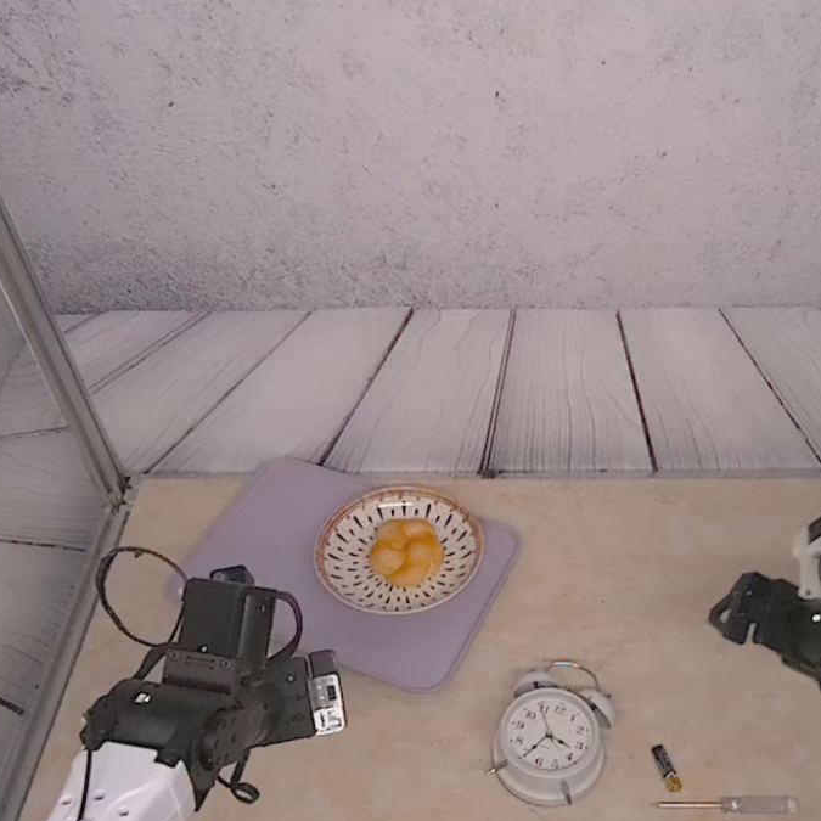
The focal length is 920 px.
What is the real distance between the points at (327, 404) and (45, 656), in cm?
46.0
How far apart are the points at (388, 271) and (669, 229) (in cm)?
31.7
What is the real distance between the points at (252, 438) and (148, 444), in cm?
14.0
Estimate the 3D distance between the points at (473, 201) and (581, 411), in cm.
31.4
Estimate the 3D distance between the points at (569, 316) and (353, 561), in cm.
39.3
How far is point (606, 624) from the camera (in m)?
1.083
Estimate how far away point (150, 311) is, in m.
1.082
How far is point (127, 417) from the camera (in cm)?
119.8
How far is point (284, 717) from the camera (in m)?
0.734
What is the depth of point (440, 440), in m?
1.231
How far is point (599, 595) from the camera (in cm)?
110.6
